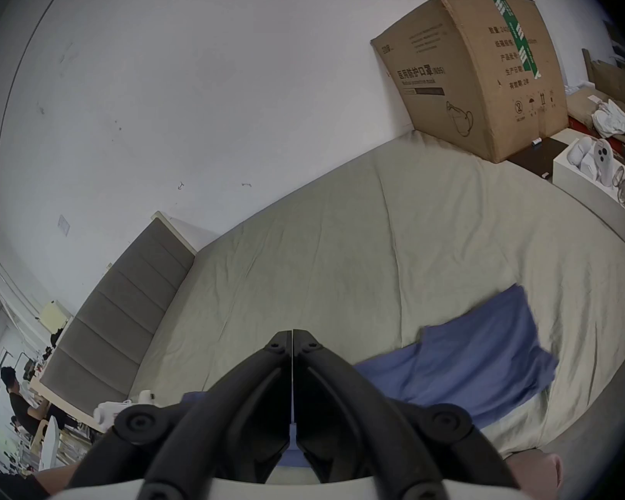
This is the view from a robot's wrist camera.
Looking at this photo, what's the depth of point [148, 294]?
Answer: Maybe 86.7 centimeters.
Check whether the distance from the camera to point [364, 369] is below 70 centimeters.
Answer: Yes
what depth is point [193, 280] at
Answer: 98.1 centimeters or so.
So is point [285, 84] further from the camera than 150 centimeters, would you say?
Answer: No
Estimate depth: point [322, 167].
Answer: It's about 107.7 centimeters away.
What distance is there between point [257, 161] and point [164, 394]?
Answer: About 108.2 centimeters, straight-line.
